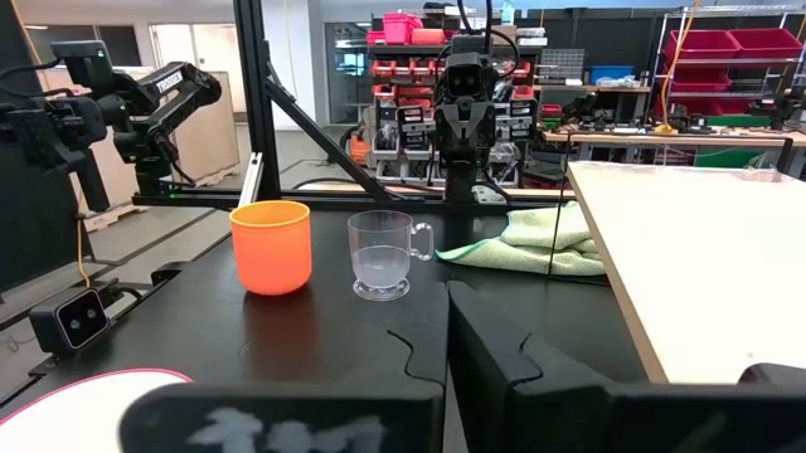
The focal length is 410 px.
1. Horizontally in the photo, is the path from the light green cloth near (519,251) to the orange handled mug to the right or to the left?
left
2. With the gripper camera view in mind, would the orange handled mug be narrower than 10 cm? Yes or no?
yes
